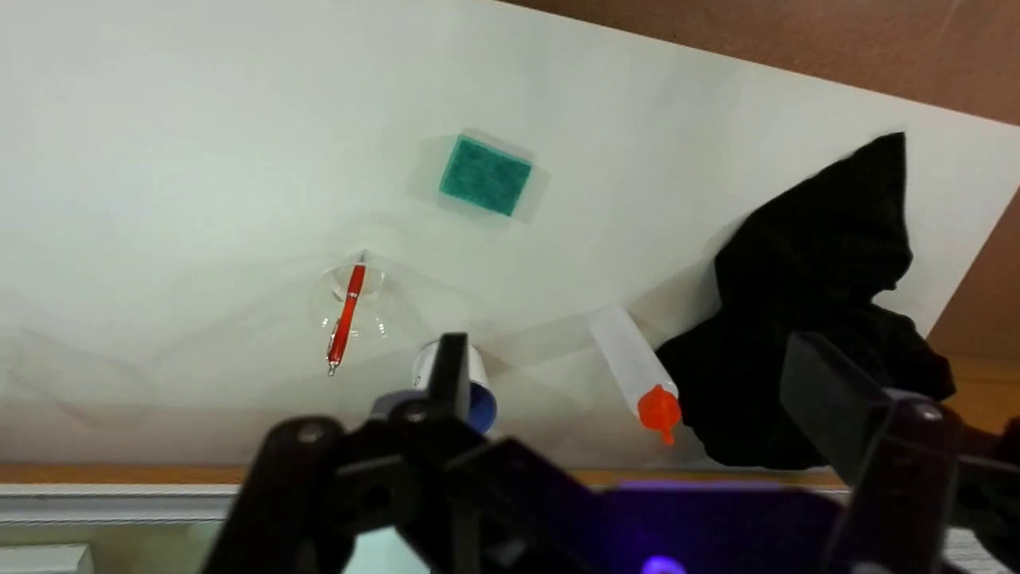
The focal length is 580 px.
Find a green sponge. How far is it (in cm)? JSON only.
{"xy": [487, 174], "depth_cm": 60.3}
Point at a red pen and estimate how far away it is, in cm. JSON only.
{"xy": [341, 332], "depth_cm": 67.0}
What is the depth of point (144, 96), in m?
0.522
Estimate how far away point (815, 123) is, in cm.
66.1
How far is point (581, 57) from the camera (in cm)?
57.7
